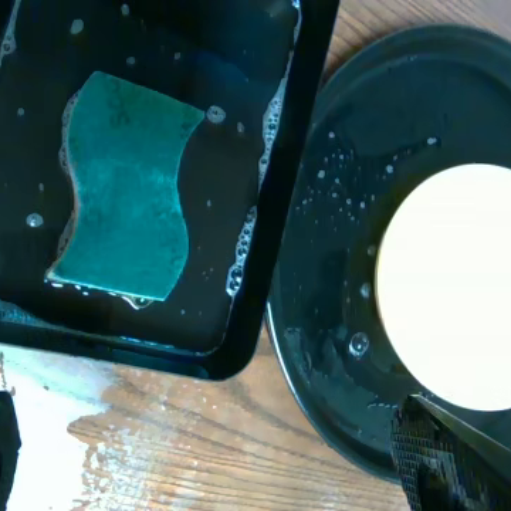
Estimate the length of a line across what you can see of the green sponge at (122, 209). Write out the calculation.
True span ≈ 12.6 cm
Edge pixels: (113, 294), (137, 85)
Apparent span = sqrt((137 - 113)^2 + (294 - 85)^2) = 210 px
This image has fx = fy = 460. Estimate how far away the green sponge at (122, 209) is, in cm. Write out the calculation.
Depth = focal length * true span / apparent span = 460 * 12.6 / 210 = 27.6 cm
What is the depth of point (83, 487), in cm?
28.3
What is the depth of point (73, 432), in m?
0.279
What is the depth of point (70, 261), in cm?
26.9
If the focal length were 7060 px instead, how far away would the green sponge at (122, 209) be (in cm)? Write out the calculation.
Depth = focal length * true span / apparent span = 7060 * 12.6 / 210 = 423.6 cm
